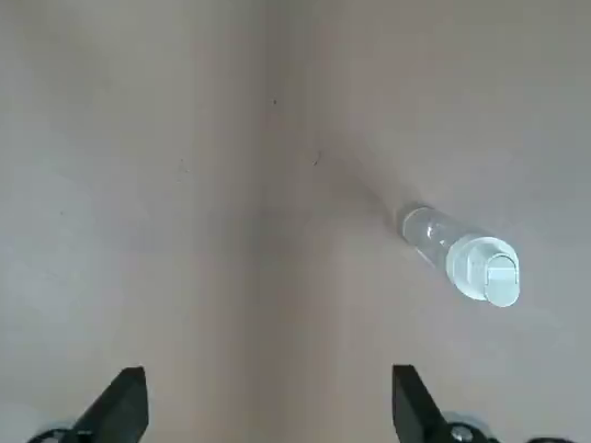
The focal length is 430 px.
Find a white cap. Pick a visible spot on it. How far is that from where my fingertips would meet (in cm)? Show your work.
Where the fingertips would meet: pixel (273, 368), depth ≈ 15.6 cm
White cap: pixel (481, 262), depth ≈ 36.7 cm
Forward = object depth - fingertip depth = 36.7 - 15.6 = 21.1 cm
Right of the fingertips ≈ 16.9 cm
Down from the fingertips ≈ -1.8 cm
Distance = √(forward² + right² + down²) = √(21.1² + 16.9² + (-1.8)²) = 27.1 cm
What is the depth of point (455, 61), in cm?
56.6
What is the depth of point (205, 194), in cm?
60.7
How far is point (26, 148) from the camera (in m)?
0.606
